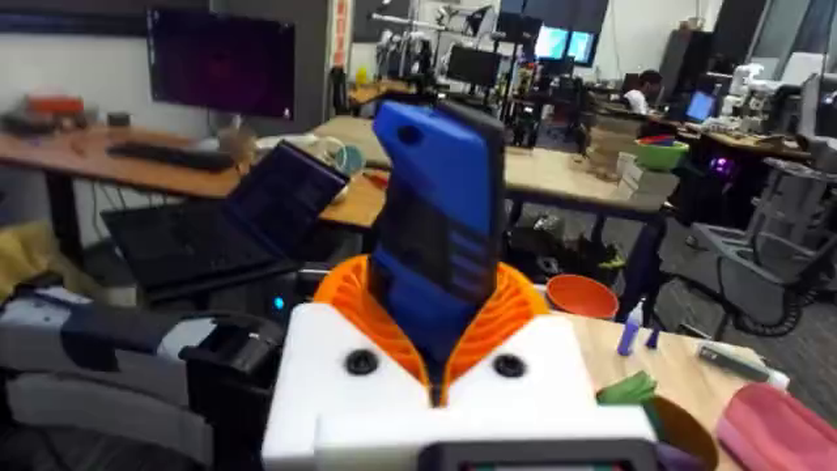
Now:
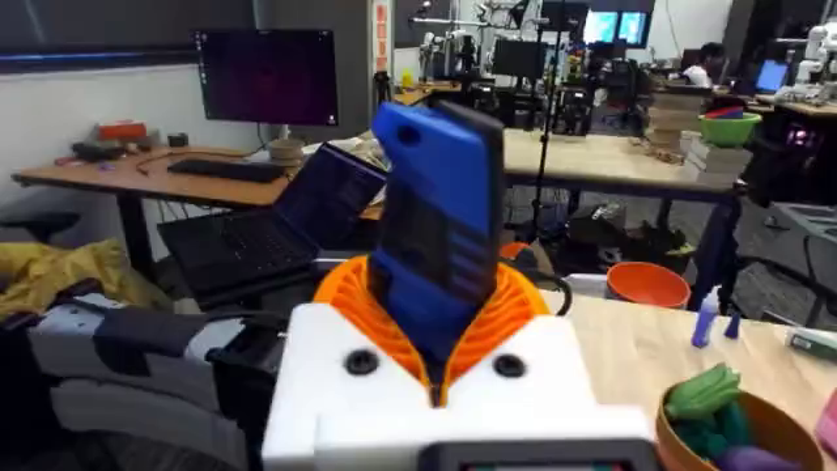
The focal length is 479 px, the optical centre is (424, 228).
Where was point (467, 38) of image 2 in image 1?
[425, 43]
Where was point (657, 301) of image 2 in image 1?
[589, 312]
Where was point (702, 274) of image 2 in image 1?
[629, 286]
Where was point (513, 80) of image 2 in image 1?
[466, 87]
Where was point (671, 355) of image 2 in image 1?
[600, 362]
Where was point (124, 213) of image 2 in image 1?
[53, 195]
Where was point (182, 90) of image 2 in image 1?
[126, 67]
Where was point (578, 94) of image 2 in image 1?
[528, 109]
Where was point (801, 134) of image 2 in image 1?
[721, 161]
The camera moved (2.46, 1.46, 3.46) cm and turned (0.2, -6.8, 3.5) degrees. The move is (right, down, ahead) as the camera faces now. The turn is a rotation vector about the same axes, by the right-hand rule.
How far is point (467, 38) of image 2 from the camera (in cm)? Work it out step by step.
In image 1: (425, 43)
Lens distortion: small
Without the rotation = (425, 43) rotated by (-0.2, 6.8, -3.5) degrees = (471, 42)
Shift in x = 471 - 467 = 4 px, too small to triangulate
Depth: about 426.4 cm
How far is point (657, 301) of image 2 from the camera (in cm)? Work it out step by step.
In image 1: (589, 312)
Lens distortion: small
Without the rotation = (589, 312) rotated by (-0.2, 6.8, -3.5) degrees = (661, 305)
Shift in x = 661 - 657 = 4 px, too small to triangulate
Depth: about 93.6 cm
